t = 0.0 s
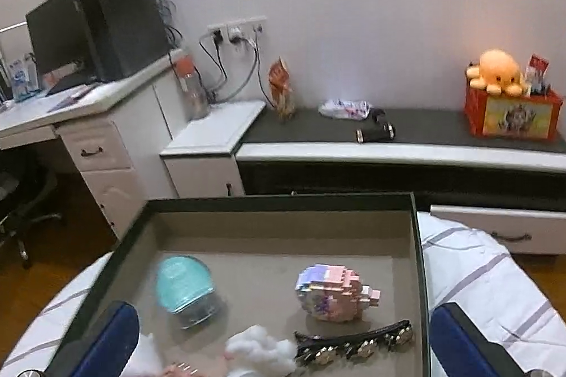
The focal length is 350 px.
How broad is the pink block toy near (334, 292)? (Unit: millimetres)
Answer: Somewhere near 64mm.
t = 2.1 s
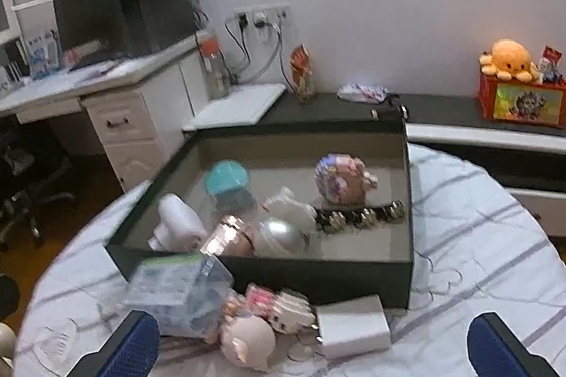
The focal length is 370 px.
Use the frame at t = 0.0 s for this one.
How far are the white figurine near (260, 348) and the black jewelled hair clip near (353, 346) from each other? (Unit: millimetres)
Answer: I get 75mm.
